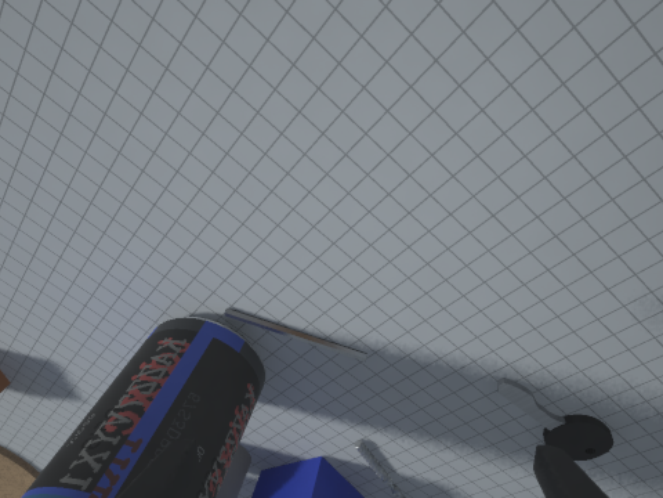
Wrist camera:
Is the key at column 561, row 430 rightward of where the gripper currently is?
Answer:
Yes.
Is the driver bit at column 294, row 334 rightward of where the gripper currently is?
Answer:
No.
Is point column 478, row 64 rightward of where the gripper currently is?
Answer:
Yes.
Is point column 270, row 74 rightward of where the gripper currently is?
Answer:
No.
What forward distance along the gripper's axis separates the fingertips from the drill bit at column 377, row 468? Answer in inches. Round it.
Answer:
4 inches.
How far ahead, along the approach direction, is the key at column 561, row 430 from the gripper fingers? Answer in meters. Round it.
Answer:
0.07 meters.
